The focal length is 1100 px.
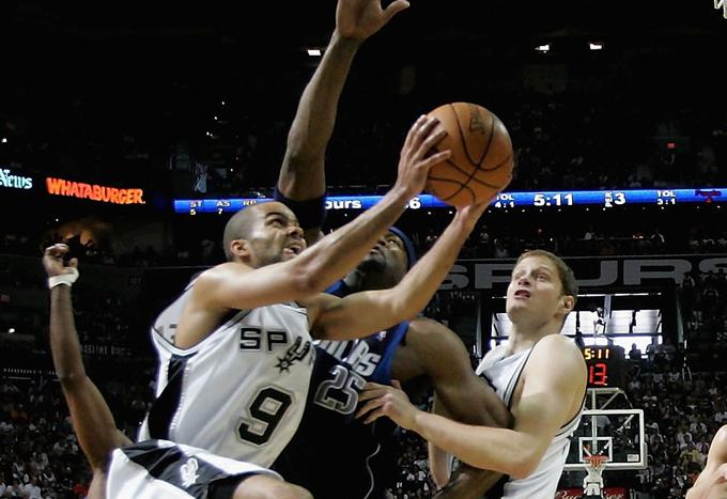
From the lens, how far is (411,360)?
156 inches

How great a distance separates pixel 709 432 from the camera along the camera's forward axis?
1830 cm

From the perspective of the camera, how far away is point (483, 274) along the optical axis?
75.0 feet

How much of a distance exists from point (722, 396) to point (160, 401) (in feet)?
58.3

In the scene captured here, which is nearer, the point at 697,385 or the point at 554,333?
the point at 554,333

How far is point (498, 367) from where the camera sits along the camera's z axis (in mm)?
4133

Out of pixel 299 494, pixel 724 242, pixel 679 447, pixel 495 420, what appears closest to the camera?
pixel 299 494

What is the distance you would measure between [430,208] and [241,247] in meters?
20.5

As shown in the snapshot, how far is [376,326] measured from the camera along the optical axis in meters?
3.64

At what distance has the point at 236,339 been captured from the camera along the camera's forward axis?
3.43 metres

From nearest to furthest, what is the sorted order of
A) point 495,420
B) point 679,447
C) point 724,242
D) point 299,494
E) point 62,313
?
point 299,494 → point 495,420 → point 62,313 → point 679,447 → point 724,242

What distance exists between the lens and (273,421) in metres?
3.44

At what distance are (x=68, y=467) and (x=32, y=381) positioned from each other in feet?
12.4

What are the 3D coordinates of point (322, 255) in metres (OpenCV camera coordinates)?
(-0.12, 0.02, 3.23)

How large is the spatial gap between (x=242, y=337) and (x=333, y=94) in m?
1.04

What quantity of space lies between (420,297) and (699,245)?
2050 cm

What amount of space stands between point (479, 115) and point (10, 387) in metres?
19.4

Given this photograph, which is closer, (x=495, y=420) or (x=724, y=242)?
(x=495, y=420)

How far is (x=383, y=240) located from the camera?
427 centimetres

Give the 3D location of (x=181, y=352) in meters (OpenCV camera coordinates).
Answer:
(-0.57, 0.32, 3.47)

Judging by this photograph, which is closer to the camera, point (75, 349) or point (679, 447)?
point (75, 349)

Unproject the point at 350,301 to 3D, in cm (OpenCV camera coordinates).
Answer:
(-5, 18, 374)

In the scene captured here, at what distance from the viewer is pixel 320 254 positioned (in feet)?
10.6
